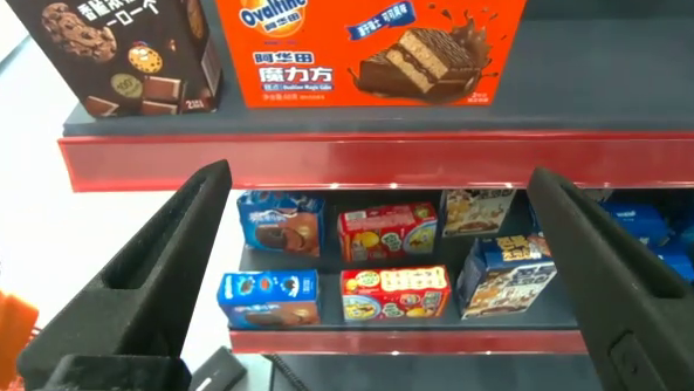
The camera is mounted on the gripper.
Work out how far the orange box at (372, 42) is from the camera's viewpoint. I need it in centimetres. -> Roughly 22.9 centimetres
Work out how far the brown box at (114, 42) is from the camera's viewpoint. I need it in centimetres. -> Roughly 22.6 centimetres
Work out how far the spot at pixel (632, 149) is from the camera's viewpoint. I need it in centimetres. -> Roughly 25.3 centimetres
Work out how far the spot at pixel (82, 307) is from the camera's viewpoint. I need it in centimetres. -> Roughly 7.4 centimetres
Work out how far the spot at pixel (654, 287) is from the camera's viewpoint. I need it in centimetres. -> Roughly 8.2 centimetres
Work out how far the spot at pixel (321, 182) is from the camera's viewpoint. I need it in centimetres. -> Roughly 27.2 centimetres
